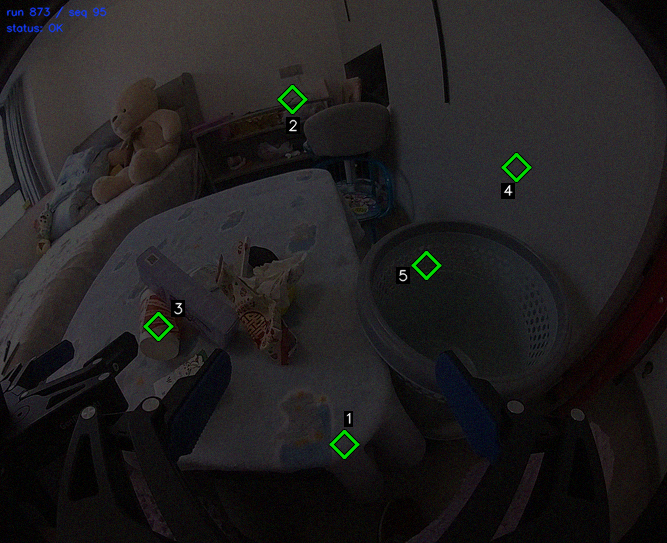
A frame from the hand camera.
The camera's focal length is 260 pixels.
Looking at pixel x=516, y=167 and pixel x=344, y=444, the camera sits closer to pixel x=344, y=444.
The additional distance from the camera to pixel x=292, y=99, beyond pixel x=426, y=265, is 42.0 inches.
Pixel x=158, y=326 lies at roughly 9.7 inches from the camera.
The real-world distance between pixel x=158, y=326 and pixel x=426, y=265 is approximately 15.1 inches.
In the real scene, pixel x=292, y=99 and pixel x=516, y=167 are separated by 64.8 inches, point to point.
